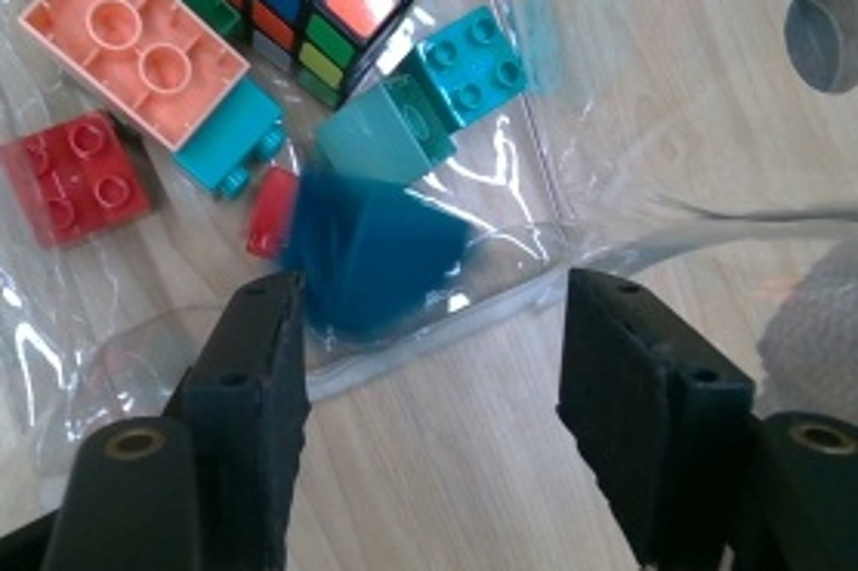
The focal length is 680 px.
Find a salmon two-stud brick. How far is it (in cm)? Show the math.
Pixel: (137, 44)
Edge pixels: (95, 87), (175, 2)
Size in the image = √((175 − 95)² + (87 − 2)²) = 117 px
Physical size ≈ 3.1 cm
Distance from the camera = focal length × physical size ÷ size in the image = 680 × 3.1 ÷ 117 = 18.0 cm
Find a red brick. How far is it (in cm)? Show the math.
Pixel: (75, 180)
Edge pixels: (49, 128), (100, 230)
Size in the image = √((100 − 49)² + (230 − 128)²) = 114 px
Physical size ≈ 3.2 cm
Distance from the camera = focal length × physical size ÷ size in the image = 680 × 3.2 ÷ 114 = 19.1 cm
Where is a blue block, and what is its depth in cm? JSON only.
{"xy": [374, 266], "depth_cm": 20.7}
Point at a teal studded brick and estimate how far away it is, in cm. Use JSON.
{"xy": [473, 66], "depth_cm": 22.5}
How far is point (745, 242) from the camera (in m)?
0.279
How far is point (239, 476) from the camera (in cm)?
7.2
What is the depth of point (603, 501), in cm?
26.0
